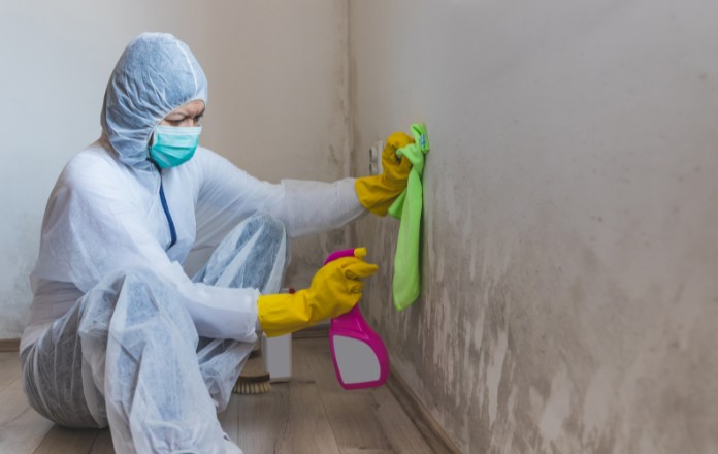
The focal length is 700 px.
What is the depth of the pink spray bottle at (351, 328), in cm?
148.6
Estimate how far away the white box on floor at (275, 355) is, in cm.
176.6
